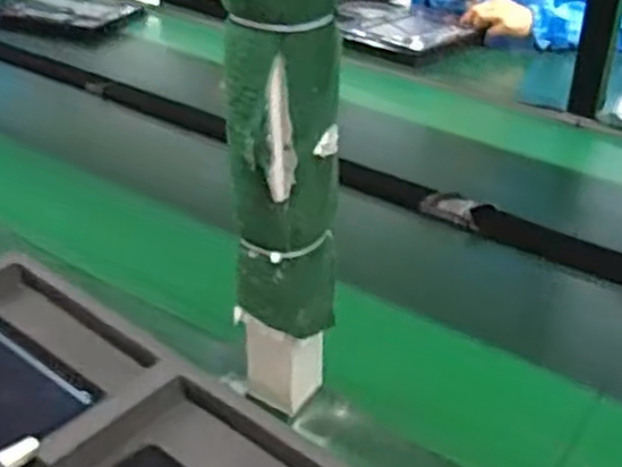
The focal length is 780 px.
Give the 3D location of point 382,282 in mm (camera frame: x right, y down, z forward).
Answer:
(106, 71, 1133)

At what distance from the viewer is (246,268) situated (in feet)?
1.68

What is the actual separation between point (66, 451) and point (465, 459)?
275 mm

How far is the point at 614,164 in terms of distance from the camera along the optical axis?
1000 mm

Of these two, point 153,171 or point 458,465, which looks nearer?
point 458,465

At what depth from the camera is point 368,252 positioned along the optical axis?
1165mm

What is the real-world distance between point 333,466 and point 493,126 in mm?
726

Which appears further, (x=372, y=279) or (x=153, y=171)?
(x=153, y=171)

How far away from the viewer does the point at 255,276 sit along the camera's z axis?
1.662 feet

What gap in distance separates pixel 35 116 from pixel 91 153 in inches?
5.23

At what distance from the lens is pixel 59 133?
1.67 m

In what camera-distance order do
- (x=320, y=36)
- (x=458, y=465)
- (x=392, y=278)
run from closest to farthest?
(x=320, y=36) → (x=458, y=465) → (x=392, y=278)

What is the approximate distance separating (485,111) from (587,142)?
0.16m

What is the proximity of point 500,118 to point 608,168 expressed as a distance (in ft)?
0.58

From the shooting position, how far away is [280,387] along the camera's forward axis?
56.1 cm

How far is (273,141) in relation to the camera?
44.8 centimetres

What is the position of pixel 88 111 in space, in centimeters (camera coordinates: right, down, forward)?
(-46.2, -25.7, 166.2)

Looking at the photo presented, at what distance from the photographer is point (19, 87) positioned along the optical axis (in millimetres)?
1641

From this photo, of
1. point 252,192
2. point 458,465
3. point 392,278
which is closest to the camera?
point 252,192

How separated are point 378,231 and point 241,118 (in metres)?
0.71

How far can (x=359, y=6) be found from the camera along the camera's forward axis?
1.45 m

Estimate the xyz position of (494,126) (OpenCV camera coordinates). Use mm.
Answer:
(270, -157, 1112)

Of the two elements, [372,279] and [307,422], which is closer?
[307,422]
